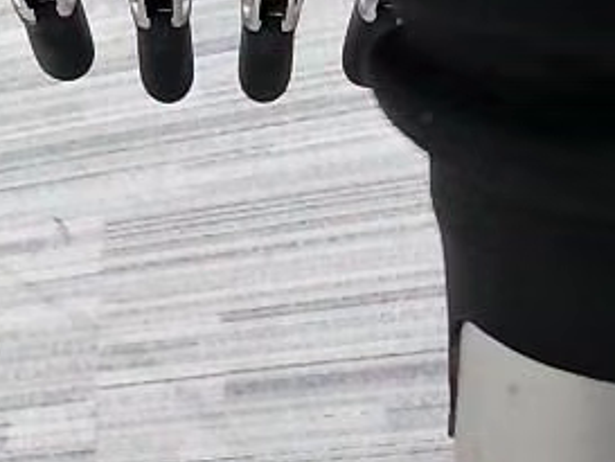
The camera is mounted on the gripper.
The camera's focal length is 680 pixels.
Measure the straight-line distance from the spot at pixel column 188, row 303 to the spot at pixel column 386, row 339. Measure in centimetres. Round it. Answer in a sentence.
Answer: Measured in 3D, the distance from the spot at pixel column 188, row 303 to the spot at pixel column 386, row 339 is 18 cm.
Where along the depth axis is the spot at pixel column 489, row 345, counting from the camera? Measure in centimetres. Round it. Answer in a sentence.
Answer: The distance between the lens and the spot at pixel column 489, row 345 is 9 cm.
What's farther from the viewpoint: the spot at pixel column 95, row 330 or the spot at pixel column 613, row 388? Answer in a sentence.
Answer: Given the spot at pixel column 95, row 330 and the spot at pixel column 613, row 388, the farther one from the lens is the spot at pixel column 95, row 330.
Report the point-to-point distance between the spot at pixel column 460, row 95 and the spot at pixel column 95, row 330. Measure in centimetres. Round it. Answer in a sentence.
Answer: Measured point to point, the spot at pixel column 460, row 95 and the spot at pixel column 95, row 330 are 58 cm apart.
